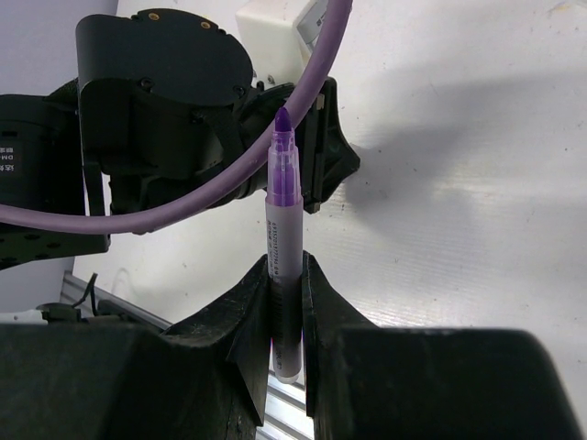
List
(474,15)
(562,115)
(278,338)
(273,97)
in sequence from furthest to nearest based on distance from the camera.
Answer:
(474,15)
(562,115)
(273,97)
(278,338)

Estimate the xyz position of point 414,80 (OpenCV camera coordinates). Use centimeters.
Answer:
(10.1, -12.3, 32.1)

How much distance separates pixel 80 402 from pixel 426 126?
321mm

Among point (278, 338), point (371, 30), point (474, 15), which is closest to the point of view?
point (278, 338)

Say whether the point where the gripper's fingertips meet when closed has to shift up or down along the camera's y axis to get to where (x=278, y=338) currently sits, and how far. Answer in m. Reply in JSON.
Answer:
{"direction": "down", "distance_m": 0.024}

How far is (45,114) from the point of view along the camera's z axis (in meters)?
0.179

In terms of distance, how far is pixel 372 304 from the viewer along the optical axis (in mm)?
321

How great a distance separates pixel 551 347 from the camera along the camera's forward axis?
23.8cm

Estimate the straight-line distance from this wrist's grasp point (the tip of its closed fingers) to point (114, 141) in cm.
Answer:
9.0

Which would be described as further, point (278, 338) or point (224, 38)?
point (224, 38)

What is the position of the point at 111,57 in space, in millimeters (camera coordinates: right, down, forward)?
(-69, -59, 131)

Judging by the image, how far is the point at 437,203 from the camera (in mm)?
296

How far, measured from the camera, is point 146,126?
0.485 ft

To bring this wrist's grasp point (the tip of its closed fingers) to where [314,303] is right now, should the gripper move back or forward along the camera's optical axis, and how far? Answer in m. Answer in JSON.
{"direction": "back", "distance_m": 0.056}

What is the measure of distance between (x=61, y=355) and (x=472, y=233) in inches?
11.35

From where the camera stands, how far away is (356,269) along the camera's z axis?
1.100ft

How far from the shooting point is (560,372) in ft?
0.764

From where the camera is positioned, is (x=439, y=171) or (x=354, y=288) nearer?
(x=439, y=171)

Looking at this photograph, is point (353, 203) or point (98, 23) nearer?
point (98, 23)

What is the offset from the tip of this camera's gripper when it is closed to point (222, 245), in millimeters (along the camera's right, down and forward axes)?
(-94, 16, 308)

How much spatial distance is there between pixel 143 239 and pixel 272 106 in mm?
443

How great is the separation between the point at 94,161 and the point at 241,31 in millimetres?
127

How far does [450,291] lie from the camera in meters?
0.282

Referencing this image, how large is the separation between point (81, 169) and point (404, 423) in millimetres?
205

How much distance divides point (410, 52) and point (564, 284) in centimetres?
22.7

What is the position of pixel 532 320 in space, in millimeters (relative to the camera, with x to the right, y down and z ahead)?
(160, 71, 246)

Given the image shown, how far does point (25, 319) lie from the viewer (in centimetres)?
43.3
